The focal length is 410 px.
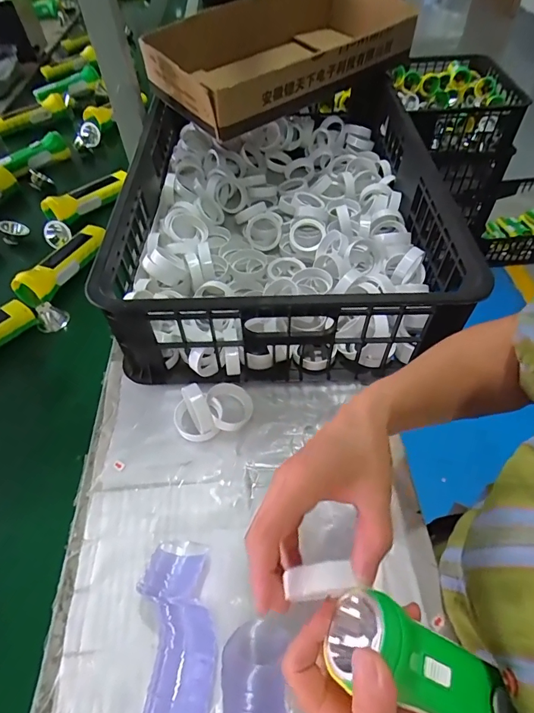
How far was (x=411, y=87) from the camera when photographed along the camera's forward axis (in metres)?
1.180

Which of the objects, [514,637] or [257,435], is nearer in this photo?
[514,637]

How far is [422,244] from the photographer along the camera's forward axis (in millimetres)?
565

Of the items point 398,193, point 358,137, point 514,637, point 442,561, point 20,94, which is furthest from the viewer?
point 20,94

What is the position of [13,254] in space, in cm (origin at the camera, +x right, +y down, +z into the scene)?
(-43.3, -17.4, 70.3)

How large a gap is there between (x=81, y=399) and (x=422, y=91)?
4.113 ft

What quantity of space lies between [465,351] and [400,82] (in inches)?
43.29

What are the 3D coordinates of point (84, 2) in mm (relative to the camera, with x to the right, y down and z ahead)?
(-224, -434, 504)

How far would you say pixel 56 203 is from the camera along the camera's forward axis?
68.2cm

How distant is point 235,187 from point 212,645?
636 millimetres

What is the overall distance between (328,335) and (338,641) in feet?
0.899

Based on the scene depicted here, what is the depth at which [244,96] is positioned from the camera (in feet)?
1.871

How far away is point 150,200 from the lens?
61.4 cm

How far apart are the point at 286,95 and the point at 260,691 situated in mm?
708

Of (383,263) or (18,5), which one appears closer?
(383,263)

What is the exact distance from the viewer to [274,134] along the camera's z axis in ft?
2.489

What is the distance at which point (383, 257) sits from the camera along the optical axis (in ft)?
1.861

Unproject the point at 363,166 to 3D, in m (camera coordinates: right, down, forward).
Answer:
(0.164, -0.324, 0.701)

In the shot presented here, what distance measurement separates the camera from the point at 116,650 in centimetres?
33.7

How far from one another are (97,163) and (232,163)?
384 millimetres

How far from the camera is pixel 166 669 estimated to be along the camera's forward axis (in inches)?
11.51

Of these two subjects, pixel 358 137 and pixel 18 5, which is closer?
pixel 358 137

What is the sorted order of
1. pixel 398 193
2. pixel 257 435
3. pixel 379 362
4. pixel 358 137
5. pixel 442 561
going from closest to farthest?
pixel 442 561
pixel 257 435
pixel 379 362
pixel 398 193
pixel 358 137
